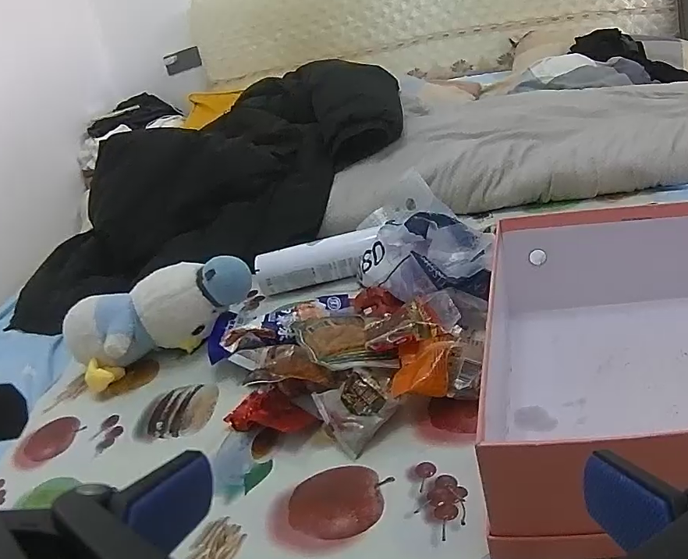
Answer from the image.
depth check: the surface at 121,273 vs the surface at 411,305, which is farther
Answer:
The surface at 121,273.
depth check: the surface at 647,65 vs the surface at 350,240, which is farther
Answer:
The surface at 647,65.
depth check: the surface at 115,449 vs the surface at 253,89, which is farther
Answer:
The surface at 253,89.
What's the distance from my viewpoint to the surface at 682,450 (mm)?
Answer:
About 270 mm.
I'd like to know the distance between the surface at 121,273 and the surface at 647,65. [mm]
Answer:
About 1401 mm.
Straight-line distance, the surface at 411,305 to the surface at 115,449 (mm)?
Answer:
About 369 mm.
